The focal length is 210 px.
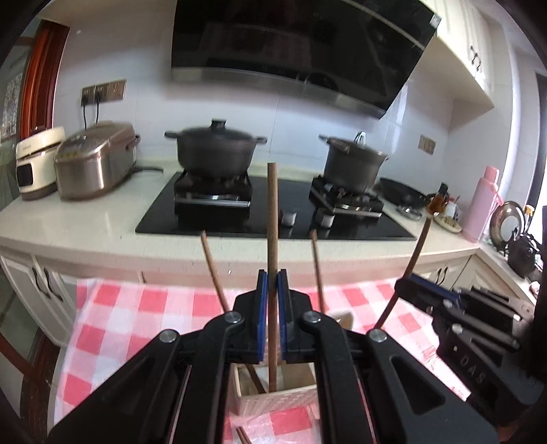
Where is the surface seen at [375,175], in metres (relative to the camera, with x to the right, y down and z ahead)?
(0.347, -0.166, 0.640)

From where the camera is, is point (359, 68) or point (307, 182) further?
point (307, 182)

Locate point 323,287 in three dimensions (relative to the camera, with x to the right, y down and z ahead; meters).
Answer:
(0.122, 0.149, 0.477)

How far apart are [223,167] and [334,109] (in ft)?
2.093

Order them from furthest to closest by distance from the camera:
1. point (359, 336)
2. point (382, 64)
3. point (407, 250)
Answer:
point (382, 64) > point (407, 250) > point (359, 336)

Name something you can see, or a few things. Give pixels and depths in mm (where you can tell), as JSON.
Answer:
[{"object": "white slotted holder", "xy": [274, 398], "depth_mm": 147}, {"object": "white counter", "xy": [103, 218], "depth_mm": 398}, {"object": "pink flask", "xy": [482, 205]}, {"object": "upright brown wooden stick utensil", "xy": [272, 218]}]

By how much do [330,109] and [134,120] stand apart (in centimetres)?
86.4

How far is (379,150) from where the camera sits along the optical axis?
0.976 metres

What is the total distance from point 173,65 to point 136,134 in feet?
1.134

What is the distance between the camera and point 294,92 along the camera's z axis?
0.693 meters

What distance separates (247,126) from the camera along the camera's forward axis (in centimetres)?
80.8

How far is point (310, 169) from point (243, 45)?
2.067 feet

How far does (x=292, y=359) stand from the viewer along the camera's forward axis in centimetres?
6.6

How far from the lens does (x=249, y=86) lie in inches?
28.42

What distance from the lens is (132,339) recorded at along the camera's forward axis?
0.265 metres

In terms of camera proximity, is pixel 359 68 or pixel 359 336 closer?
pixel 359 336

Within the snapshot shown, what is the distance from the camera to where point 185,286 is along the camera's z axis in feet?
1.313

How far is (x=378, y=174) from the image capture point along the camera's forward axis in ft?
3.431
